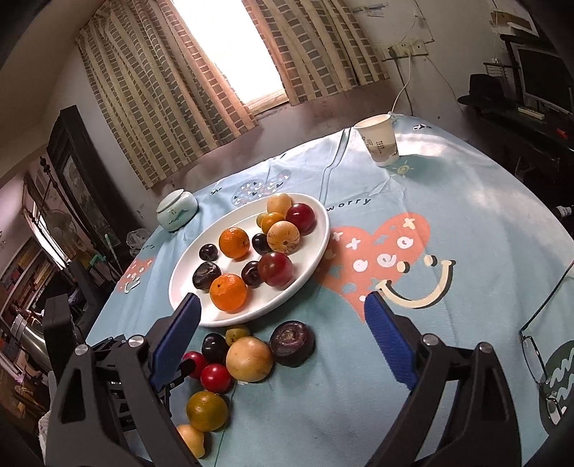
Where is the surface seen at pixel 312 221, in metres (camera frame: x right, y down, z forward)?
(0.039, -0.018, 0.300)

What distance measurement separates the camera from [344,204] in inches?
12.89

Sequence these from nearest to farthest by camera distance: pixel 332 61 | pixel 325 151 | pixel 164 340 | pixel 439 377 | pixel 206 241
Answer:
pixel 439 377
pixel 164 340
pixel 206 241
pixel 325 151
pixel 332 61

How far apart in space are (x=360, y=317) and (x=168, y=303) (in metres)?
0.314

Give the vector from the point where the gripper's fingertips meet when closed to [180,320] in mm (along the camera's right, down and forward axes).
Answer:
(-47, 1, -45)

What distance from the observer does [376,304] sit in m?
0.097

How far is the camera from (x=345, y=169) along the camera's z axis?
1.335ft

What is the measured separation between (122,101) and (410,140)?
4.773 ft

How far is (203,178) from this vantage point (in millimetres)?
1265

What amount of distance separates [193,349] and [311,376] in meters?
0.158

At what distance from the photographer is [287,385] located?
0.160 metres

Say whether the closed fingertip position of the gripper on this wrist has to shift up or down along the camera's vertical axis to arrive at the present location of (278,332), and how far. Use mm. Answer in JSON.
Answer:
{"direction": "down", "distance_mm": 53}

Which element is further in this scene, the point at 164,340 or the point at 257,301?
the point at 257,301

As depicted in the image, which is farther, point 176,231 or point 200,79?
point 200,79

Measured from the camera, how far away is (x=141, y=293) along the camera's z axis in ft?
1.319

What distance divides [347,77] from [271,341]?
3.040 feet

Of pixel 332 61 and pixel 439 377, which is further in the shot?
pixel 332 61

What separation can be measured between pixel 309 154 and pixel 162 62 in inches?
37.54

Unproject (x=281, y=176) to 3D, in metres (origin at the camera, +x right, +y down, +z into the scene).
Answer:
(-0.006, -0.141, 0.522)

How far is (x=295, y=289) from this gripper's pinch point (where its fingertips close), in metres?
0.081

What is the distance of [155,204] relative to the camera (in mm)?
1427

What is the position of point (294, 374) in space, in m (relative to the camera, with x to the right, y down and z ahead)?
(0.009, 0.123, 0.167)

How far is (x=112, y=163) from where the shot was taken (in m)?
1.231

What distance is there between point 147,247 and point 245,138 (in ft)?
2.540

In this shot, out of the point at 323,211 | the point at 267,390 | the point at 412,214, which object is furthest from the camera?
the point at 323,211

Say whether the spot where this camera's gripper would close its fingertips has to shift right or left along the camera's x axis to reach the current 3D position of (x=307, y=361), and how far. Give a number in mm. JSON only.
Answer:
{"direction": "right", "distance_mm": 19}

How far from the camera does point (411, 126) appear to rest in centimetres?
41.7
